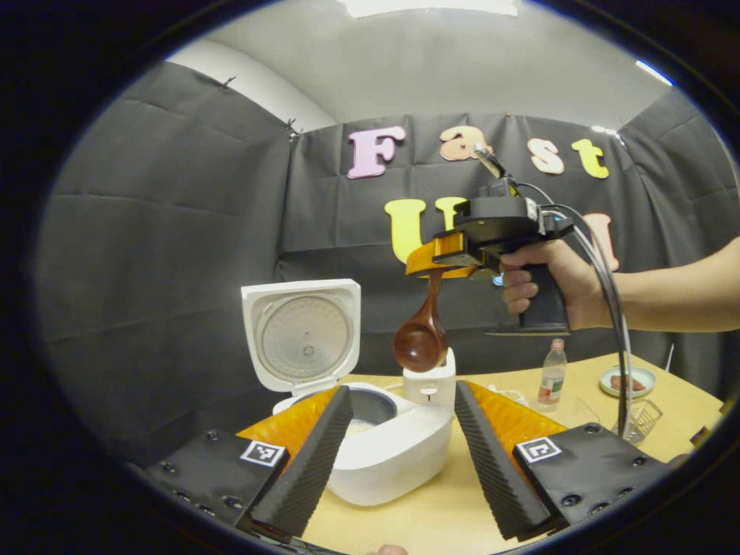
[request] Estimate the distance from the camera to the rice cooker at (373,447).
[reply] Approximately 0.251 metres.
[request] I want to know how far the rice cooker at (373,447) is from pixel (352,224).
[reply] Roughly 0.951 metres in a straight line.
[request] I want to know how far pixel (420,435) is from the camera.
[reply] Roughly 0.268 metres.
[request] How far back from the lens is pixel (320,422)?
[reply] Somewhere near 0.100 metres.
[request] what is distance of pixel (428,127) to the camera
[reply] The depth is 0.999 metres.
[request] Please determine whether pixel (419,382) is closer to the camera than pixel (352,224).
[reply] Yes.
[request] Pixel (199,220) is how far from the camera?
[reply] Estimated at 0.748 metres.
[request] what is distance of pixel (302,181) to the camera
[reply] I'd say 1.126 metres.
